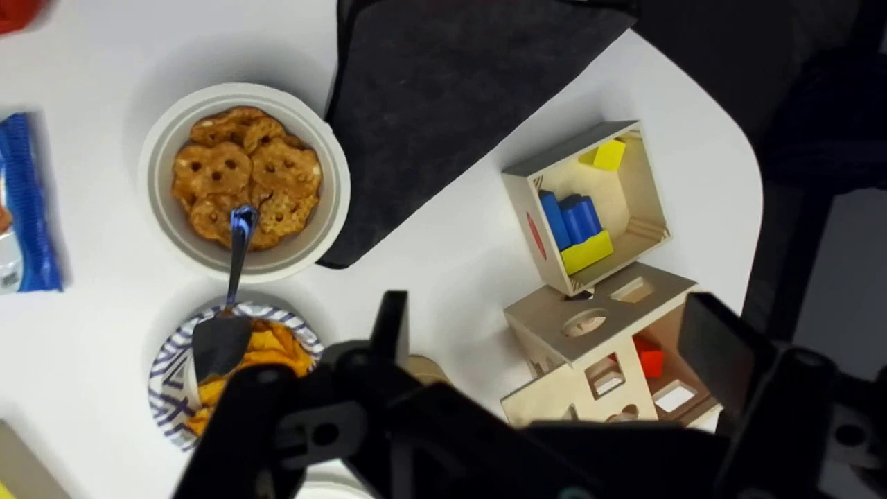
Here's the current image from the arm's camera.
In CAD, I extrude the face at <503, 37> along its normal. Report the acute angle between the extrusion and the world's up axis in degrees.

7°.

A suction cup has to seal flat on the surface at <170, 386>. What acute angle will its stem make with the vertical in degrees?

47°.

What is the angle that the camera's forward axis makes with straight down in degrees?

21°.

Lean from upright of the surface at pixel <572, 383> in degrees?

88°.

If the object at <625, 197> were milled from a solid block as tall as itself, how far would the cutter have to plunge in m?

0.058 m.

